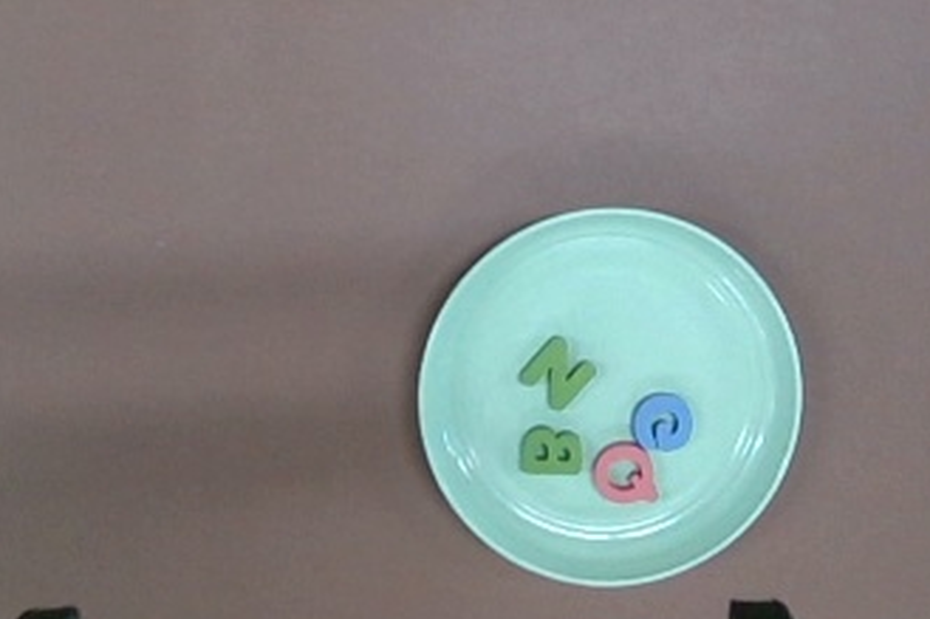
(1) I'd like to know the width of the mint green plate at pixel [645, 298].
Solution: Around 19.6 cm
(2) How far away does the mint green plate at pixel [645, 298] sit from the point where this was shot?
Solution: Around 57.4 cm
